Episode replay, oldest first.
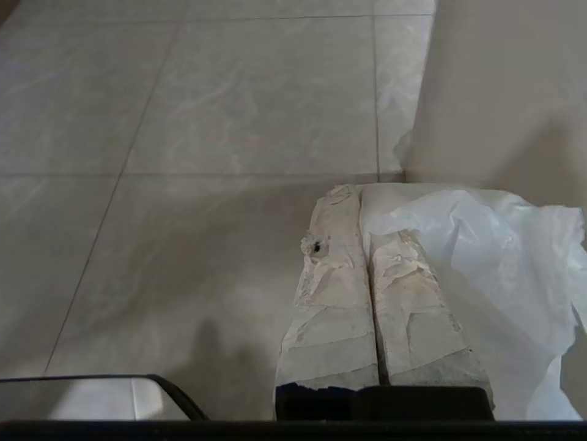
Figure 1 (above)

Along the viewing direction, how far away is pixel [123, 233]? 34.8 inches
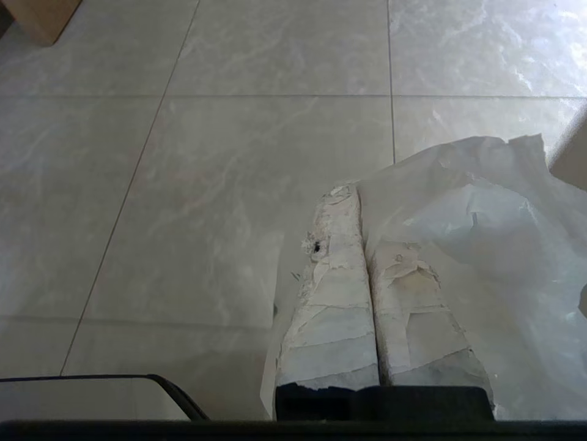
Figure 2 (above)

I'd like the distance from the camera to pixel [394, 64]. 41.9 inches
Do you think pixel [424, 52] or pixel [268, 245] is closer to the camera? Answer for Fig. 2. pixel [268, 245]
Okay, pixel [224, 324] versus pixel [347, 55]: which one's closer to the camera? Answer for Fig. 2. pixel [224, 324]
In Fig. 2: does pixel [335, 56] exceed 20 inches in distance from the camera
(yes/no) yes
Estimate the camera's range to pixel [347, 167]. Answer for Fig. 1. 35.8 inches
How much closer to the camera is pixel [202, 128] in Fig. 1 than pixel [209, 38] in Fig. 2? 7.0 inches
